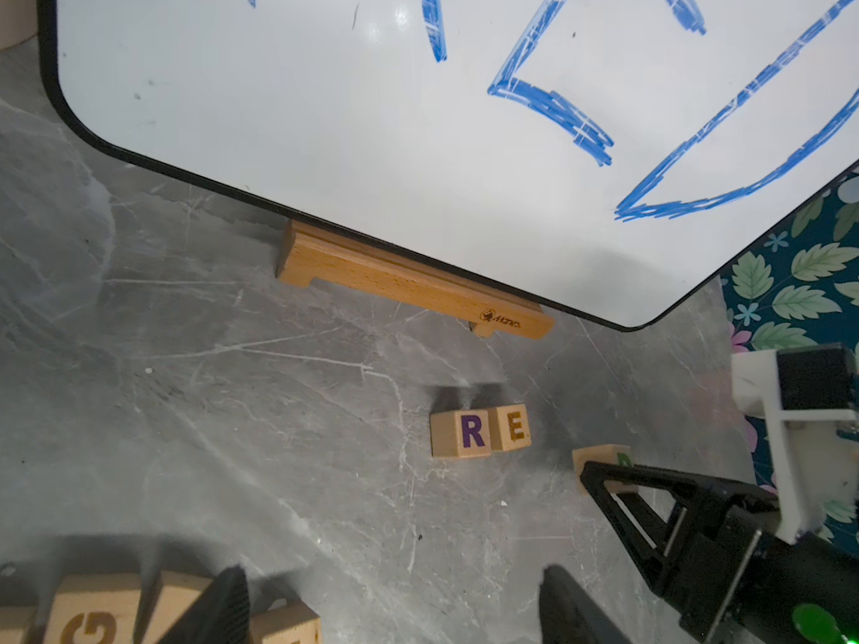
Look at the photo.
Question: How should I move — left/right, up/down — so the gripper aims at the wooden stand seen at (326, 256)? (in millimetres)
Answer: In the plane normal to the approach direction, the tool must move to align with the wooden stand by 39 mm left and 28 mm up.

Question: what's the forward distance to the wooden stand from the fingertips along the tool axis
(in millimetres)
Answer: Only counting the approach direction, the wooden stand is forward of the fingertip plane by 152 mm.

